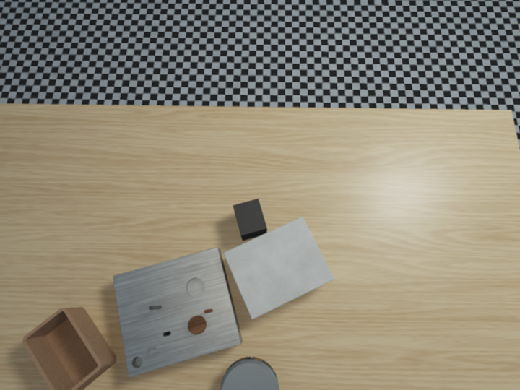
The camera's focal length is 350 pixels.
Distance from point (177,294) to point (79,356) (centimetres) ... 18.0
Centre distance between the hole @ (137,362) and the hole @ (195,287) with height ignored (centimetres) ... 12.9
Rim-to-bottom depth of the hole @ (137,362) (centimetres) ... 1.5
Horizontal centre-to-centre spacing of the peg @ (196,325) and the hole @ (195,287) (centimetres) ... 5.3
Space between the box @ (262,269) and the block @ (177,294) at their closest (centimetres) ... 0.7
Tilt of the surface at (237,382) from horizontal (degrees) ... 0
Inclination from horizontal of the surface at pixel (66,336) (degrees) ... 0
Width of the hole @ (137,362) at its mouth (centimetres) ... 1.5
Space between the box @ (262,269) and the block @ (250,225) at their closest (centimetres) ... 0.8
